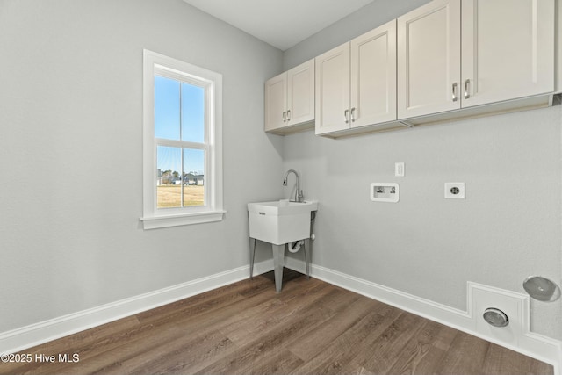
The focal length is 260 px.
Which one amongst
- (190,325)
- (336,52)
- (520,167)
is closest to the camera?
(520,167)

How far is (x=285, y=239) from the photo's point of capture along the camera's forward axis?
2.55 m

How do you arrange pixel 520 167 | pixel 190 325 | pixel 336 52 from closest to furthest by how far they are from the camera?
pixel 520 167, pixel 190 325, pixel 336 52

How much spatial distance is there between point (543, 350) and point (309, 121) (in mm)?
2389

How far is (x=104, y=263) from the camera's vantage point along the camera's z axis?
6.49 ft

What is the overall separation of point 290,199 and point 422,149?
5.25 ft

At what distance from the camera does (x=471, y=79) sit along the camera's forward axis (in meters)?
1.61

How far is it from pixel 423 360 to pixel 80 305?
94.0 inches

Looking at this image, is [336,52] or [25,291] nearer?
[25,291]

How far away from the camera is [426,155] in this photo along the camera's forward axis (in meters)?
2.07

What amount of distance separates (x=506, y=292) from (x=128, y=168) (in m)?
2.92

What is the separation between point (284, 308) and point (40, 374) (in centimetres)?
159

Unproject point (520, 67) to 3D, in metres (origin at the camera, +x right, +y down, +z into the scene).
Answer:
(1.36, -0.69, 1.45)

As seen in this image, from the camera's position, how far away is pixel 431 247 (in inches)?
80.7

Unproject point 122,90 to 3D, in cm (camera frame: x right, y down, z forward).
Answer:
(-128, -78, 206)

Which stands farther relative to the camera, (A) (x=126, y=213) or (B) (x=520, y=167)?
(A) (x=126, y=213)

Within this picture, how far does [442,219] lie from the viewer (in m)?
1.99

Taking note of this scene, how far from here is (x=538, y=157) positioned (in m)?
1.60

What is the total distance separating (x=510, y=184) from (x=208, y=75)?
266cm

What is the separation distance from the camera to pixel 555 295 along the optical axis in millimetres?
1539

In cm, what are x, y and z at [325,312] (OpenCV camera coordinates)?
(37, 105, 215)

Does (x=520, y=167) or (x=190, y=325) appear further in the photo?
(x=190, y=325)

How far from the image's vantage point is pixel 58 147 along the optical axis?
1.79m
